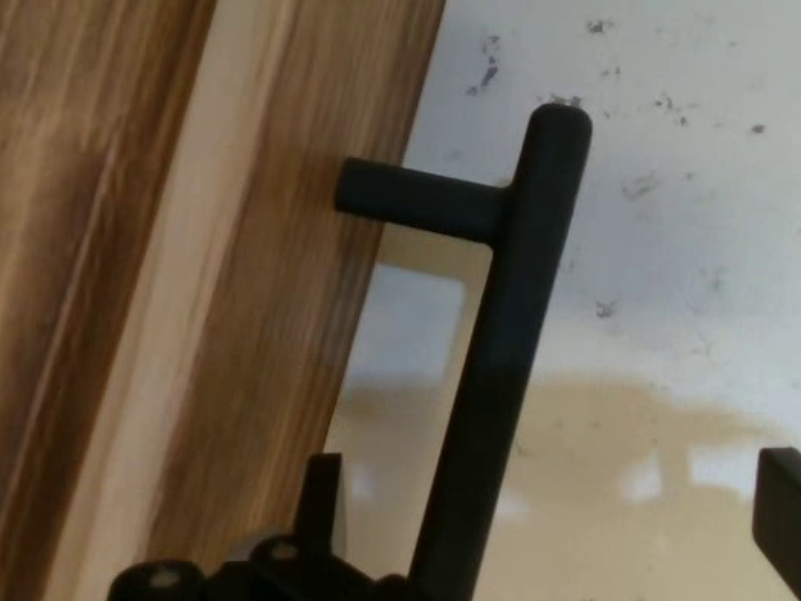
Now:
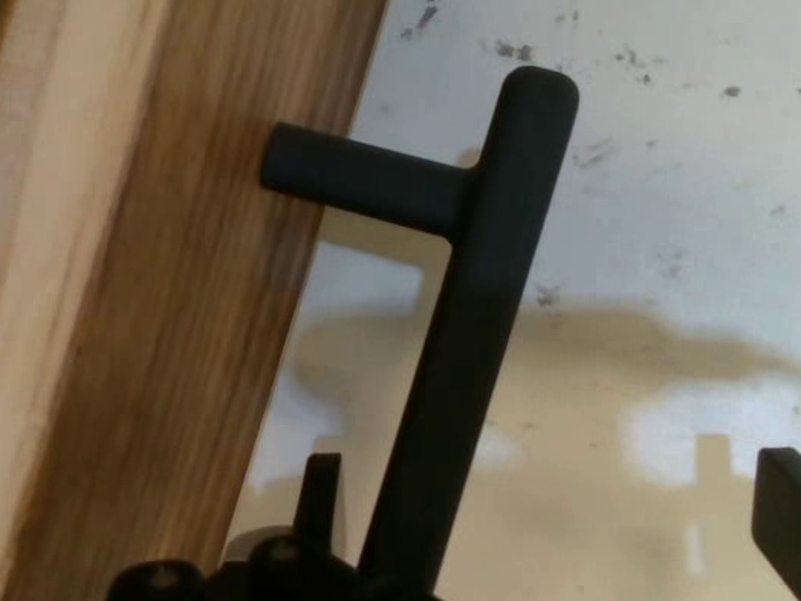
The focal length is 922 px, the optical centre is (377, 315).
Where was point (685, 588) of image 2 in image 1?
[739, 561]
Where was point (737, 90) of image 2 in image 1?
[762, 128]
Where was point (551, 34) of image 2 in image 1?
[597, 86]
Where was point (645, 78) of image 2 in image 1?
[682, 120]
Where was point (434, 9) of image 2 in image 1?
[495, 69]
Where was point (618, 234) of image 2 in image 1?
[664, 254]
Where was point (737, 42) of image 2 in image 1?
[760, 86]
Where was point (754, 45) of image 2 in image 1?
[775, 88]
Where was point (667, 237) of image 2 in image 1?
[707, 255]
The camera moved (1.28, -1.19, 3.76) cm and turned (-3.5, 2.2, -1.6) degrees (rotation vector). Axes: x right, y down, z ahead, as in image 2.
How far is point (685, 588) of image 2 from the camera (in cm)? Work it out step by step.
Match in image 1: (739, 561)
Lens distortion: small
With the camera's turn undone = (739, 561) rotated by (3.5, -2.2, 1.6) degrees = (688, 508)
Shift in y = 508 − 588 = -80 px
Pixels from centre = 508 − 315 = 193 px
Depth = (focal length × move down − pixels from centre × move ahead) / shift = (922 × (-1.19) − 193 × 3.76) / (-80) = (-1097.18 − 725.68) / (-80) = -1822.86 / (-80) = 22.8 cm
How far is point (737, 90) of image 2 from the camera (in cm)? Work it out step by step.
Match in image 1: (762, 128)
Lens distortion: small
With the camera's turn undone = (762, 128) rotated by (3.5, -2.2, 1.6) degrees = (732, 82)
Shift in y = 82 − 90 = -8 px, too small to triangulate
Depth by eye ≈ 23.4 cm
